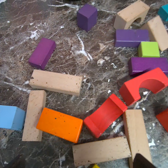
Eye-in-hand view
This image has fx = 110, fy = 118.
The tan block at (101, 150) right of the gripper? yes
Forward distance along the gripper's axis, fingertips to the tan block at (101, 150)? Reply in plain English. Around 4.0 centimetres forward.
